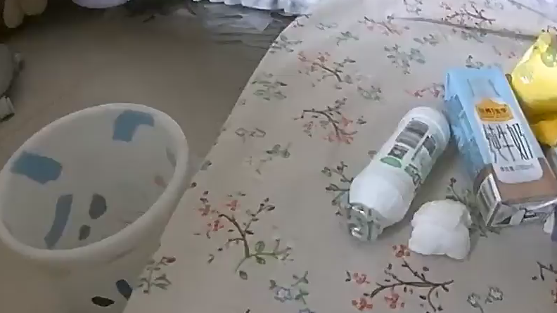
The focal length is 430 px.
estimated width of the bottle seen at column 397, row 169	34 mm
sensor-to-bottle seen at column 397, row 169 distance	252 mm
